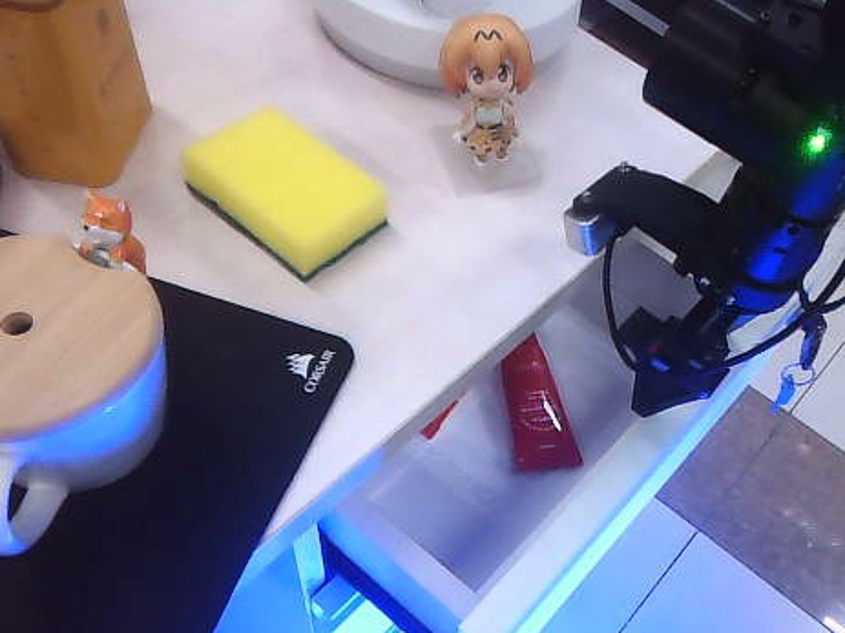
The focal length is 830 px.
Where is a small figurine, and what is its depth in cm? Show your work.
Pixel: (486, 61)
Endpoints: (459, 94), (531, 76)
Span in pixels = √((531 − 459)² + (94 − 76)²) = 74 px
True span ≈ 4.6 cm
Depth = focal length × true span / span in pixels = 830 × 4.6 / 74 = 51.6 cm
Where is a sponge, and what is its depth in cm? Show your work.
Pixel: (300, 197)
Endpoints: (218, 132), (356, 243)
Span in pixels = √((356 − 218)² + (243 − 132)²) = 177 px
True span ≈ 10.3 cm
Depth = focal length × true span / span in pixels = 830 × 10.3 / 177 = 48.3 cm
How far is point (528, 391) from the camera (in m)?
0.529
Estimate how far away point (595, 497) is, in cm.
47.1
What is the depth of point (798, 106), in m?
0.360
